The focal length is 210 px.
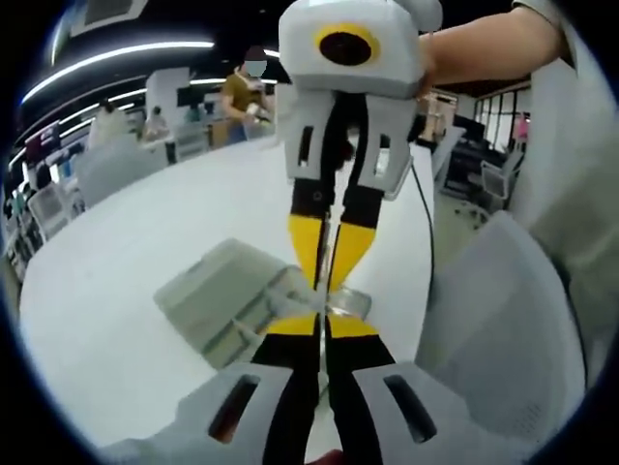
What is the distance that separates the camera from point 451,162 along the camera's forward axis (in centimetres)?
235.0

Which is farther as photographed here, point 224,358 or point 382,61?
point 224,358

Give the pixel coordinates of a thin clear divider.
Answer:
(324, 304)

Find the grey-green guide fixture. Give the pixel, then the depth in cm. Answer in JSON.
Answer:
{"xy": [276, 302], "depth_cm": 22.4}

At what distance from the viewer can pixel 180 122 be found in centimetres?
274.5

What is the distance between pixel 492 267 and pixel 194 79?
4.79m

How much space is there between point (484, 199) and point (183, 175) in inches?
126.18

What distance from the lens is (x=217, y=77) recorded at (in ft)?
10.23

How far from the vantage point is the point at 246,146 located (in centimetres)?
113.1

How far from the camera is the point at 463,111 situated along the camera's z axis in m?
3.64

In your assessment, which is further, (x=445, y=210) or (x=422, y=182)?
(x=445, y=210)

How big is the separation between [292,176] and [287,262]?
23.0 cm

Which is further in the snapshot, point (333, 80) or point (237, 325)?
point (237, 325)

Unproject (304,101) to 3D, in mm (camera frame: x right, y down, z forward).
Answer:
(-9, -80, 115)

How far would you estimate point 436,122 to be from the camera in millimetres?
4001

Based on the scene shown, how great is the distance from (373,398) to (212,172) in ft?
2.79

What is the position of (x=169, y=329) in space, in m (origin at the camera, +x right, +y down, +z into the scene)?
(-0.203, 0.141, 0.200)

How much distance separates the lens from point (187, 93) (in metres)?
2.54

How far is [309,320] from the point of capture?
98mm
